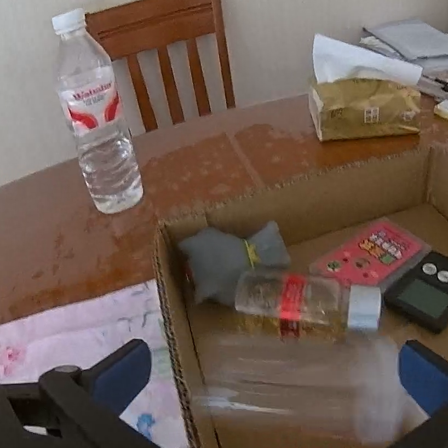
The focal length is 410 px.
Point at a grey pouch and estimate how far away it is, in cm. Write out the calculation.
Location: (231, 258)
Edges: (190, 276), (285, 246)
Size in pixels = √((285 − 190)² + (276 − 246)²) = 100 px
Real size ≈ 7.0 cm
Distance from the camera = focal length × real size / size in pixels = 410 × 7.0 / 100 = 28.7 cm
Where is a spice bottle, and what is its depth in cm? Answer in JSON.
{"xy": [302, 305], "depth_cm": 24.5}
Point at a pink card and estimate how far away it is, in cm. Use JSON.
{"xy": [368, 253], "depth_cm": 31.3}
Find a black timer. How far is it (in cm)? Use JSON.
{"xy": [434, 291], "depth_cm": 27.8}
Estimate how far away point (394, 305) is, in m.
0.277
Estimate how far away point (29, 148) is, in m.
1.066
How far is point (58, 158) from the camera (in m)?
1.127
